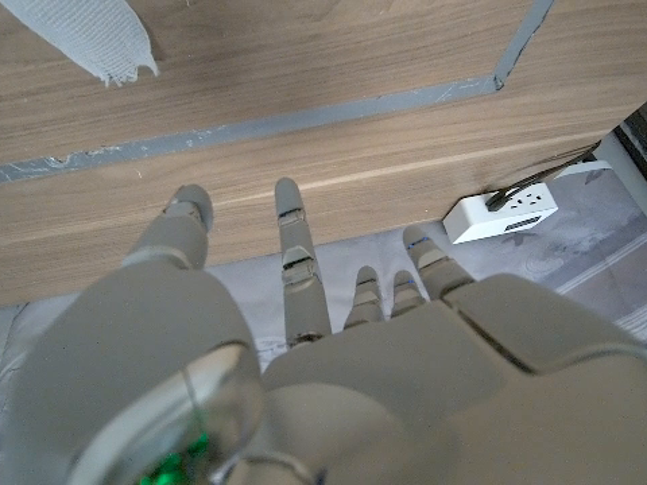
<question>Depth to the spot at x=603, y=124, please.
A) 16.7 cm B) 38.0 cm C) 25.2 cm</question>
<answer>B) 38.0 cm</answer>
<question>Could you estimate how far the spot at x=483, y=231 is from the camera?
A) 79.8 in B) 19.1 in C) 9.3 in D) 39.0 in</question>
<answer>B) 19.1 in</answer>
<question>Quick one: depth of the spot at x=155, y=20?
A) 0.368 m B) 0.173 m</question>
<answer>B) 0.173 m</answer>
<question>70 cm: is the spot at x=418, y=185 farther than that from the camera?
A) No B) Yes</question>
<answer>A) No</answer>
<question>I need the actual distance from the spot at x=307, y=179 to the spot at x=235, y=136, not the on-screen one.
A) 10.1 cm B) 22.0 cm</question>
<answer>A) 10.1 cm</answer>
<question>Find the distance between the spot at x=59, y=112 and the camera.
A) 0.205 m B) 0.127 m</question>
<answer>A) 0.205 m</answer>
